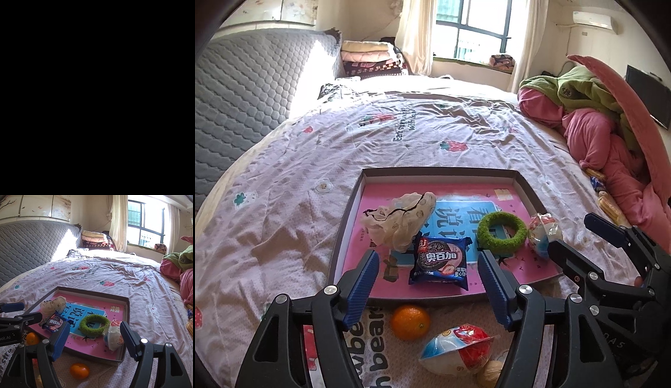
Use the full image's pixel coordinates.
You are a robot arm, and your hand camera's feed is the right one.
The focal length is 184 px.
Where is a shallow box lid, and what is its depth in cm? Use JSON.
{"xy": [350, 215], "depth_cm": 25.0}
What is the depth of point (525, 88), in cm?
80.0
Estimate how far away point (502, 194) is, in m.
0.324
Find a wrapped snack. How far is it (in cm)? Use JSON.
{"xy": [542, 233], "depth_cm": 20.5}
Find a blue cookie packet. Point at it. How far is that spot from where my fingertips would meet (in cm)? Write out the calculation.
Where the fingertips would meet: pixel (429, 252), depth ~ 13.1 cm
Blue cookie packet: pixel (440, 263), depth ~ 19.6 cm
Forward = object depth - fingertip depth = 19.6 - 13.1 = 6.5 cm
Right of the fingertips ~ 1.2 cm
Down from the fingertips ~ 2.9 cm
Straight-line distance = sqrt(forward**2 + right**2 + down**2) = sqrt(6.5**2 + 1.2**2 + 2.9**2) = 7.2 cm
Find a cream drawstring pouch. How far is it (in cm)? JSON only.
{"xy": [400, 220], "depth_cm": 20.9}
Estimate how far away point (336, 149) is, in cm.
38.9
